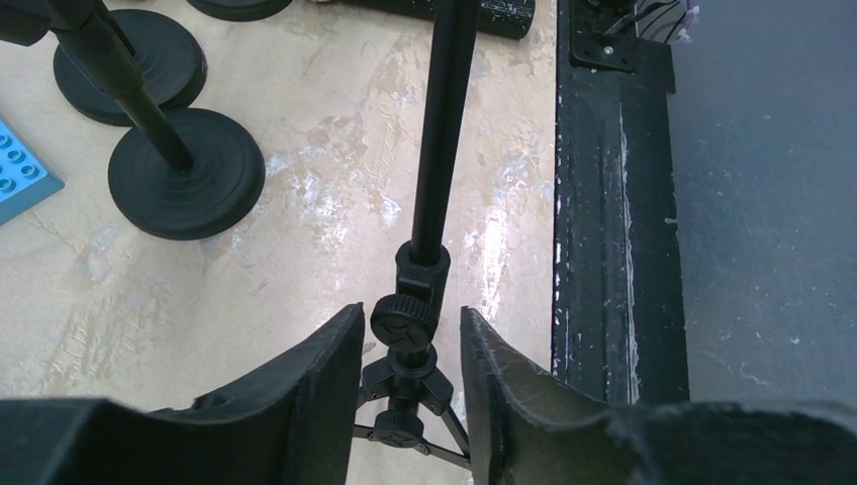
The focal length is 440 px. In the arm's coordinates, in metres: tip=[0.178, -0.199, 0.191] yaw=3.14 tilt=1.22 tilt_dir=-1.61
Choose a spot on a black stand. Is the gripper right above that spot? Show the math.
Black stand: pixel (402, 378)
Going straight down, the gripper lands at: (411, 317)
Offset right in the image ≈ 0.000 m
Offset up in the image ≈ -0.016 m
Image right, in the arm's axes = (cos(yaw), sin(yaw)) = (cos(3.14), sin(3.14)) = (-1.000, 0.002)
Image up, in the arm's axes = (-sin(yaw), cos(yaw)) = (-0.002, -1.000)
Move = offset right * image right + offset up * image up = 0.000 * (-1.000, 0.002) + (-0.016) * (-0.002, -1.000) = (0.000, 0.016) m
Goal = tip + move = (0.178, -0.199) + (0.000, 0.016) = (0.178, -0.183) m
Distance to move = sqrt(0.000^2 + 0.016^2) = 0.016 m
Lined up (within 0.02 m)? 0.016 < 0.02, so yes
